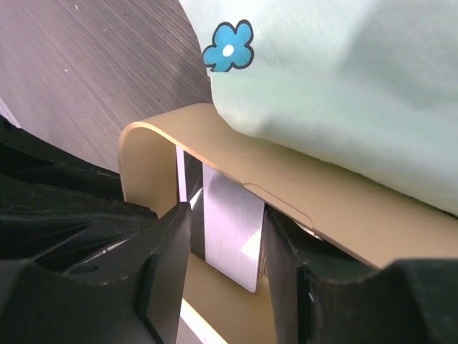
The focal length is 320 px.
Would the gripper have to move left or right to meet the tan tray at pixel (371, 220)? right
